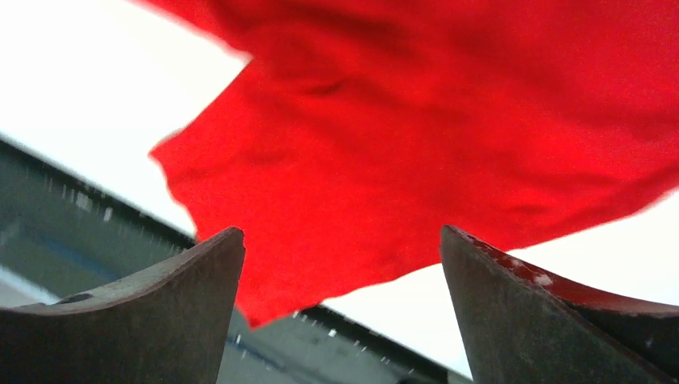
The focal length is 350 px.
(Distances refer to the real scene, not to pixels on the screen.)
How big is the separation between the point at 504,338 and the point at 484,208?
13.7 cm

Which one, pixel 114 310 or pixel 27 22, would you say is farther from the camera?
pixel 27 22

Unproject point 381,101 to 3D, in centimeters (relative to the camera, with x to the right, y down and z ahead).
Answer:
(2.4, -5.7, 21.2)

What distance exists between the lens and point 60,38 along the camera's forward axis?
252 mm

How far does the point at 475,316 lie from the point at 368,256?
0.445 feet

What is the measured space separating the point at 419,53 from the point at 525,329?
16.4cm

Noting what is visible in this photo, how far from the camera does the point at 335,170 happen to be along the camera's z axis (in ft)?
0.761

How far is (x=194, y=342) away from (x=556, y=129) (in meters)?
0.207

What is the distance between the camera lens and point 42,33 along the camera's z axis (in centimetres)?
25.4

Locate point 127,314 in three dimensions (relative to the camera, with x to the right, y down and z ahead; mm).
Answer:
(-43, 24, 69)

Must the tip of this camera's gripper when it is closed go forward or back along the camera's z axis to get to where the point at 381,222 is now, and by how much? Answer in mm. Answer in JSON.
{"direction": "forward", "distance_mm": 86}

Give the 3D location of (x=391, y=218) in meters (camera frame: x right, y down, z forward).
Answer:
(0.033, 0.016, 0.232)

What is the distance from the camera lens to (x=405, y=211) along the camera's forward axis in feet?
0.751

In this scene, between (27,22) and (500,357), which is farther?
(27,22)

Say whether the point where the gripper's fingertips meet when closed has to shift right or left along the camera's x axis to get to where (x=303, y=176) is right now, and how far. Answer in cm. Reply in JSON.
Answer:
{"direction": "left", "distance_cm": 2.7}

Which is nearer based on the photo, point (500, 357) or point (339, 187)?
point (500, 357)

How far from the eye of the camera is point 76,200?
0.958ft

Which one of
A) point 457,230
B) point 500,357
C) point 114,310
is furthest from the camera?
point 457,230

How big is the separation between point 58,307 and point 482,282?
103 mm

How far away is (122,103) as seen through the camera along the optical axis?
0.256 metres

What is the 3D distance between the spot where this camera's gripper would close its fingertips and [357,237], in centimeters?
9.4

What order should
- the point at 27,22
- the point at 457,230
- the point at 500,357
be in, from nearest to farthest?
the point at 500,357 → the point at 457,230 → the point at 27,22

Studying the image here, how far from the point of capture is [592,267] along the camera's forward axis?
215 millimetres

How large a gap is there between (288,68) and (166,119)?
0.104 metres

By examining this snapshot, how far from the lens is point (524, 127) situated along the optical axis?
198 mm

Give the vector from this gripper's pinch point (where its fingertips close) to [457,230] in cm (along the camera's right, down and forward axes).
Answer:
(4.5, -0.3, -1.7)

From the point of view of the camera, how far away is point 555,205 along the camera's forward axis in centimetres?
20.6
